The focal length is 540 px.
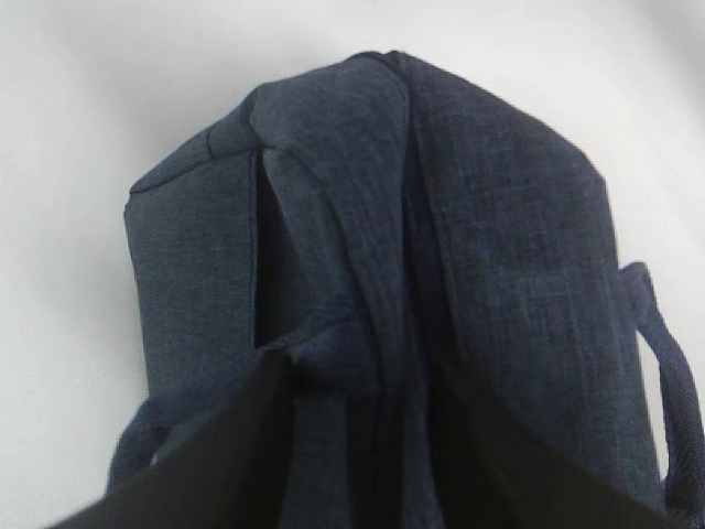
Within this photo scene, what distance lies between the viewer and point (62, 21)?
0.256m

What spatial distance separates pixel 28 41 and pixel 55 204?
0.076m

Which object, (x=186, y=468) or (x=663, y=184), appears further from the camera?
(x=663, y=184)

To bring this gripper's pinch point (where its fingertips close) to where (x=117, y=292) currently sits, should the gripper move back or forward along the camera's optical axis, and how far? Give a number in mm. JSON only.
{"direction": "forward", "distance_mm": 145}

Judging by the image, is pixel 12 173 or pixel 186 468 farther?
pixel 12 173

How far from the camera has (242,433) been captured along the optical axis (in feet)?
0.277

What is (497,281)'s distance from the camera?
118 millimetres

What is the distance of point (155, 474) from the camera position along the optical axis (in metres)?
0.074

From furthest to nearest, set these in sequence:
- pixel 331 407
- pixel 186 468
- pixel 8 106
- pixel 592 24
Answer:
pixel 592 24
pixel 8 106
pixel 331 407
pixel 186 468

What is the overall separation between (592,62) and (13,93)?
335 mm

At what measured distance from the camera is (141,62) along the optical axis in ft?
0.877

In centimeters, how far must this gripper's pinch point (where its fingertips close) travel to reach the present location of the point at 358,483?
1.6

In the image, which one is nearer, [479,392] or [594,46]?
[479,392]

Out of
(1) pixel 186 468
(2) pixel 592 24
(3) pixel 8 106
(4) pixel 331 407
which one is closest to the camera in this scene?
(1) pixel 186 468

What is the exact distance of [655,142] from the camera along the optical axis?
1.247ft

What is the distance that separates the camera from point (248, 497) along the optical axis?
0.258ft

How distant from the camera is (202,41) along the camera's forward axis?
0.276 meters

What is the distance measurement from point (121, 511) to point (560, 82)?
0.356 meters

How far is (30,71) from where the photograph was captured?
0.252 metres

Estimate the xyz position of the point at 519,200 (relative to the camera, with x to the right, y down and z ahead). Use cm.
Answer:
(3.8, -1.1, 12.3)

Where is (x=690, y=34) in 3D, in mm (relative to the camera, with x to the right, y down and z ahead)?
(240, -151, 388)

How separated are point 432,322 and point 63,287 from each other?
0.207 meters

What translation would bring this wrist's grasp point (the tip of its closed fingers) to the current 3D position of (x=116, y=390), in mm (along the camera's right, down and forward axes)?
(-118, 35, 147)

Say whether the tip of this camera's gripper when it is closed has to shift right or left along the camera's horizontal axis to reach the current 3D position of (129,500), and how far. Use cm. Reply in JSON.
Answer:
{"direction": "left", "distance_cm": 3.0}

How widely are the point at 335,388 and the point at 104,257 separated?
0.193m

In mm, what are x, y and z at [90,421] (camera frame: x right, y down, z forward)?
(-126, 84, 264)

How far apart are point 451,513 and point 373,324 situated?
0.037 metres
